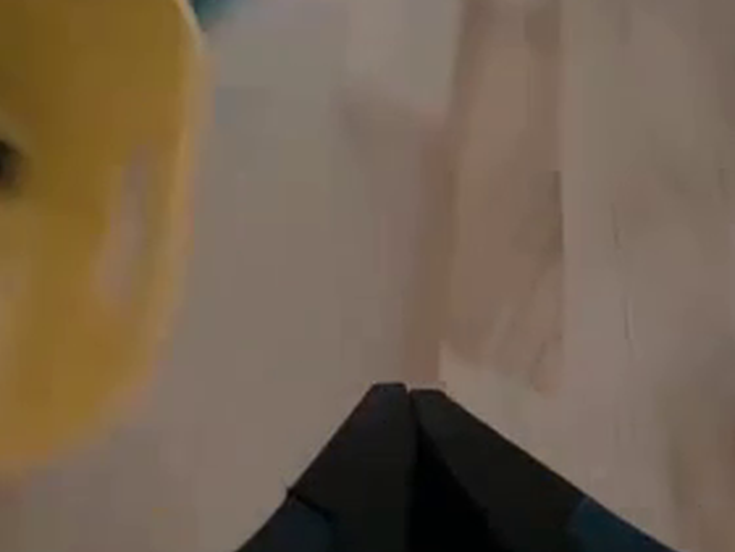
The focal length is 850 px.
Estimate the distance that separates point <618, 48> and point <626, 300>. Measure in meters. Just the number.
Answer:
0.13
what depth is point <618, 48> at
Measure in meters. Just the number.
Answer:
0.37
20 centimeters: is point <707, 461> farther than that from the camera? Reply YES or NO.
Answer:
YES
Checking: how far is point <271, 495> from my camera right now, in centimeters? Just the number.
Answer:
19
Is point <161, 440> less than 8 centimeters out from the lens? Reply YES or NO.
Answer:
NO
